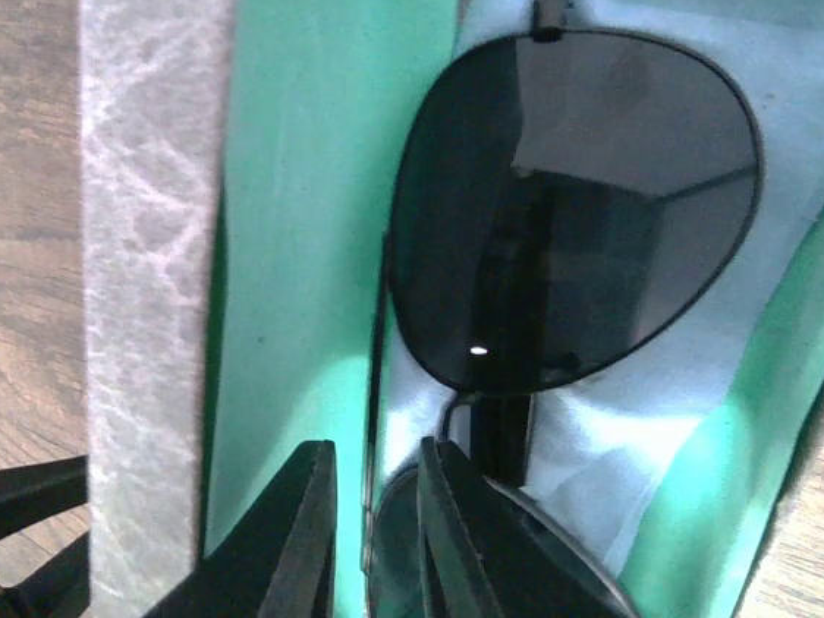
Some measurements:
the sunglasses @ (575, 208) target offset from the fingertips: 33 mm right, 40 mm up, 20 mm forward
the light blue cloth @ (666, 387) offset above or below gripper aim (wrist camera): 7 mm up
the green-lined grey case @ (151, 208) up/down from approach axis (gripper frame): 53 mm up
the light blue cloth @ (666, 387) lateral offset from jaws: 54 mm right
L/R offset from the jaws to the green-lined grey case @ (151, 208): 22 mm left
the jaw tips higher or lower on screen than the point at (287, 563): higher
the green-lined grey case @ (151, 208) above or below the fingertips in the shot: above
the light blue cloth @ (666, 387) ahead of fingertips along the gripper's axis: 15 mm
